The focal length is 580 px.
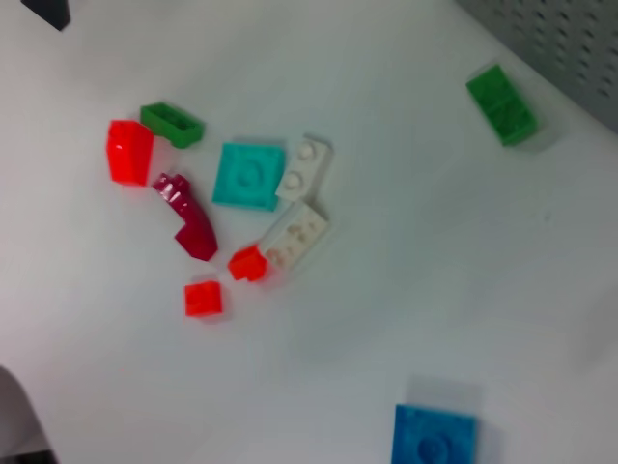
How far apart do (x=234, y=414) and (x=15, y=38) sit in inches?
10.96

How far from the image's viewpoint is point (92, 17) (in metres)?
0.358

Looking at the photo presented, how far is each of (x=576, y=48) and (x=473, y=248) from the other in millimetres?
90

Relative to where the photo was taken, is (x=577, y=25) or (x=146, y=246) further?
(x=146, y=246)

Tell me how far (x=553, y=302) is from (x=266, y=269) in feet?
0.423

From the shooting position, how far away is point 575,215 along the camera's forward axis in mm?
243

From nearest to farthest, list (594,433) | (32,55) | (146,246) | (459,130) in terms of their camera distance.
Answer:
(594,433), (459,130), (146,246), (32,55)

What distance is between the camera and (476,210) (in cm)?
25.7

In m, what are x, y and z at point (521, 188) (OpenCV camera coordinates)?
(0.089, -0.021, 0.252)

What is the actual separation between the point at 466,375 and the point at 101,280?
0.195 meters

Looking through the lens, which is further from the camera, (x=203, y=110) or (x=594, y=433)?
(x=203, y=110)

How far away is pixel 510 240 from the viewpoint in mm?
250

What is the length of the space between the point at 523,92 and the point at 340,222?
0.100 m

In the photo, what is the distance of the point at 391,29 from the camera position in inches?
11.35

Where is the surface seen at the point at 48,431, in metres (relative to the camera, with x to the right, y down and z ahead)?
(-0.139, 0.102, 0.308)

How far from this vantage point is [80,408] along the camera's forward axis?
0.305 meters

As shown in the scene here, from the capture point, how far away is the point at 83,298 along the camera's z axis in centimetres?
31.8

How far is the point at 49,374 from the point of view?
31.5cm

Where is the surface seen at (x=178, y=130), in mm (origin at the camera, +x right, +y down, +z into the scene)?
(-71, -55, 305)

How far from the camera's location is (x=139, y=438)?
290 millimetres

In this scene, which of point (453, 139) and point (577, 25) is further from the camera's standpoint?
point (453, 139)

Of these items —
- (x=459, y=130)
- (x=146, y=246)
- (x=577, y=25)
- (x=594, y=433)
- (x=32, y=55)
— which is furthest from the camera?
(x=32, y=55)

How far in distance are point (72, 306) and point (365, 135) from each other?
182 mm
